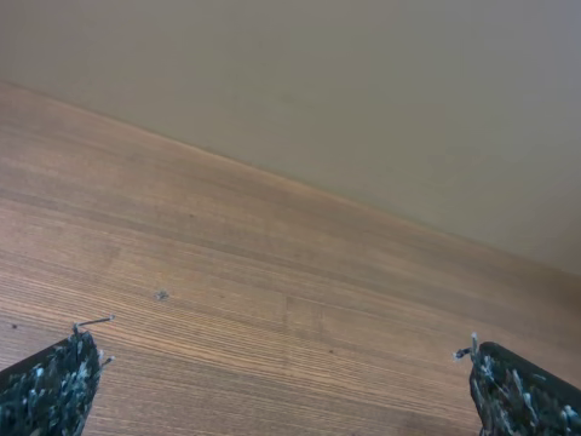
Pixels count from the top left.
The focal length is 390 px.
distance from camera to the spot at (x=314, y=161)?
(a) 8 in
(b) 14 in
(c) 25 in
(d) 5 in
(c) 25 in
What's the range from the camera to the spot at (x=253, y=294)?
(a) 15 in
(b) 8 in
(a) 15 in
Please tell me the depth of the spot at (x=93, y=145) as seen from the camera.
(a) 35 in
(b) 19 in
(b) 19 in
